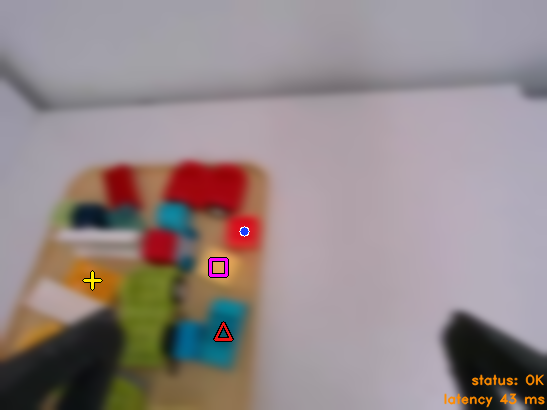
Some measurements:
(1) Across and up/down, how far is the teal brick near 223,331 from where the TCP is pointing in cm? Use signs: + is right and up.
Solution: (-5.4, -16.7)
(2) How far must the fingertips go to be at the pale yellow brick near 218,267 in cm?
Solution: 25.8
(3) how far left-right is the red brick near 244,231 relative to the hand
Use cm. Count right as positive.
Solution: -4.1
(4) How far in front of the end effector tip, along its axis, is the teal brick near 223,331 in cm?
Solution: 15.7
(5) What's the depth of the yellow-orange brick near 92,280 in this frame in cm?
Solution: 35.8
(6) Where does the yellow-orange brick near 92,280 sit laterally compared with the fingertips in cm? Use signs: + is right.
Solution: -20.4
